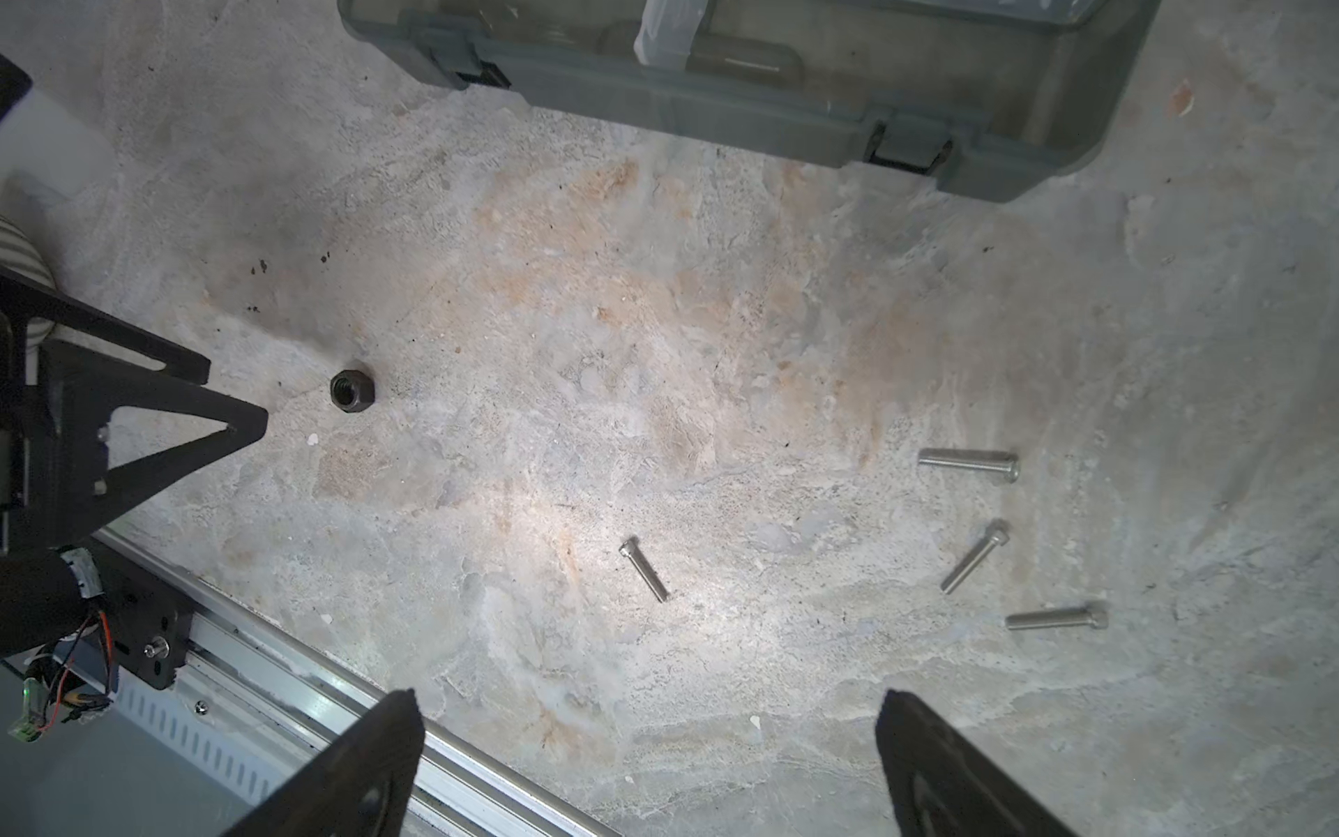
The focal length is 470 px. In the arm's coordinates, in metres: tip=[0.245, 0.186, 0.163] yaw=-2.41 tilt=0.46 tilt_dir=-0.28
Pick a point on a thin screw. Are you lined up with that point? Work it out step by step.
Thin screw: at (973, 460)
Going straight down, the gripper lands at: (716, 529)
Error right in the picture: about 0.111 m
Error up in the picture: about 0.036 m
Picture right, in the arm's axes = (cos(yaw), sin(yaw)) = (cos(-2.41), sin(-2.41)) = (-0.744, -0.668)
Picture up, in the arm's axes = (-sin(yaw), cos(yaw)) = (0.668, -0.744)
Move = error right * picture right + error up * picture up = 0.111 * (-0.744, -0.668) + 0.036 * (0.668, -0.744) = (-0.059, -0.101) m
Target = tip + move = (0.245, 0.186) + (-0.059, -0.101) = (0.186, 0.085) m
Distance to move = sqrt((-0.059)^2 + (-0.101)^2) = 0.117 m
Lined up (within 0.02 m)? 0.117 >= 0.02, so no
